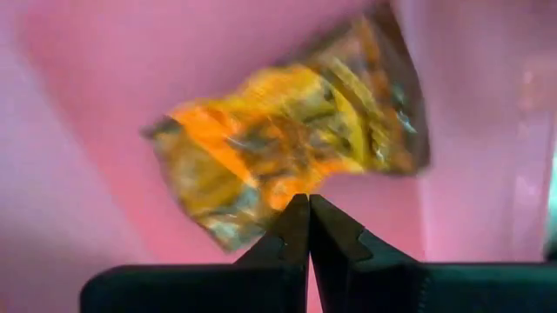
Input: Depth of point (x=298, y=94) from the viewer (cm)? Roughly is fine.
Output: The distance between the lens and point (x=298, y=94) is 13cm.
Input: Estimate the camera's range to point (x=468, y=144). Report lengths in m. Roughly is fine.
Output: Looking through the camera, point (x=468, y=144) is about 0.15m away.
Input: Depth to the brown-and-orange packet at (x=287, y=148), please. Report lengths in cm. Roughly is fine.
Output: The distance from the camera to the brown-and-orange packet at (x=287, y=148) is 14cm.
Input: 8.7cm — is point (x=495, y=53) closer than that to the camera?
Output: No
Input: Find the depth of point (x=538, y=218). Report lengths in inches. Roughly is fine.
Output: From the lens, point (x=538, y=218) is about 7in away.
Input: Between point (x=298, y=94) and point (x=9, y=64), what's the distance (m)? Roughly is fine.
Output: The straight-line distance between point (x=298, y=94) and point (x=9, y=64) is 0.14m.
